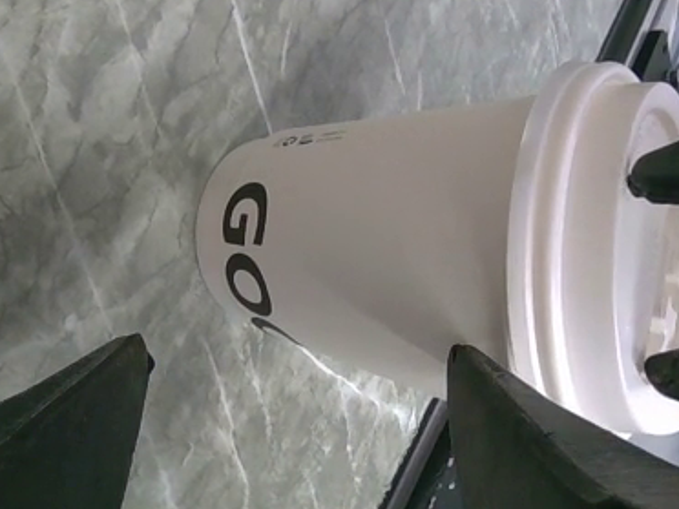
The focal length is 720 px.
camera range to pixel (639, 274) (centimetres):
14.3
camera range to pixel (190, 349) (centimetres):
21.6
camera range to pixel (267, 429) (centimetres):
24.7
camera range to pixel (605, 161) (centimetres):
13.4
